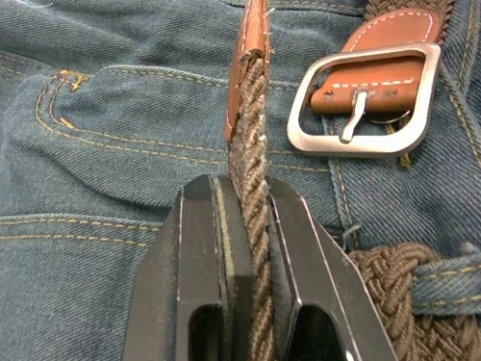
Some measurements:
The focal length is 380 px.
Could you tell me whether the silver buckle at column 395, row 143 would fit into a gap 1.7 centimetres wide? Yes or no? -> No
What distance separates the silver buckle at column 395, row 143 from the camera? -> It's about 0.094 metres away.
